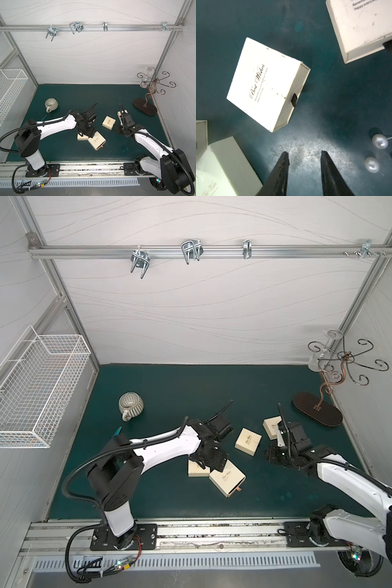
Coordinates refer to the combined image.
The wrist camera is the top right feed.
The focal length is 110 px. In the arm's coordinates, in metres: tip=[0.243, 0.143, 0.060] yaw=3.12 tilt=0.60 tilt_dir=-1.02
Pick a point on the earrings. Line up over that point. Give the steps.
Earrings: at (371, 165)
Where the gripper would land: (314, 139)
Error right in the picture ≈ 0.063 m
Error up in the picture ≈ -0.015 m
Picture right, in the arm's axes = (cos(yaw), sin(yaw)) = (cos(3.12), sin(3.12)) = (-1.000, 0.022)
Picture up, in the arm's axes = (-sin(yaw), cos(yaw)) = (-0.022, -1.000)
Move = error right × picture right + error up × picture up = 0.063 × (-1.000, 0.022) + (-0.015) × (-0.022, -1.000) = (-0.063, 0.016) m
New position = tip + move = (0.243, 0.143) + (-0.063, 0.016) = (0.180, 0.159) m
Distance to move = √((-0.063)² + 0.016²) = 0.065 m
Lined up before the move (within 0.02 m)? 0.065 ≥ 0.02, so no
